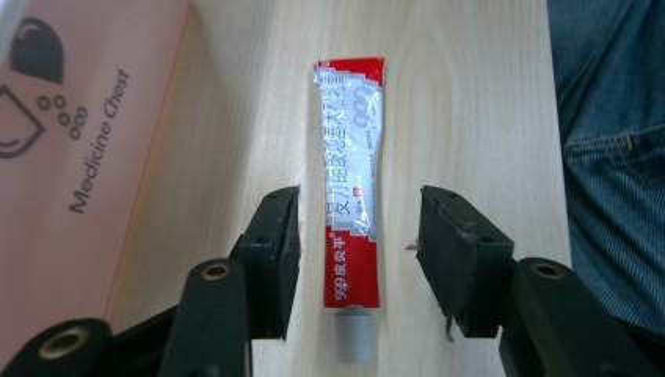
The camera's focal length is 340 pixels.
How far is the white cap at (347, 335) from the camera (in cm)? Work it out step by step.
True size ~ 1.3 cm
Opposite edges: (333, 335), (370, 335)
Apparent size = 370 - 333 = 37 px
Distance from the camera = focal length * true size / apparent size = 340 * 1.3 / 37 = 11.9 cm
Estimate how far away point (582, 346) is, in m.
0.048
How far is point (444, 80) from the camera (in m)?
0.166
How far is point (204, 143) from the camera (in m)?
0.160
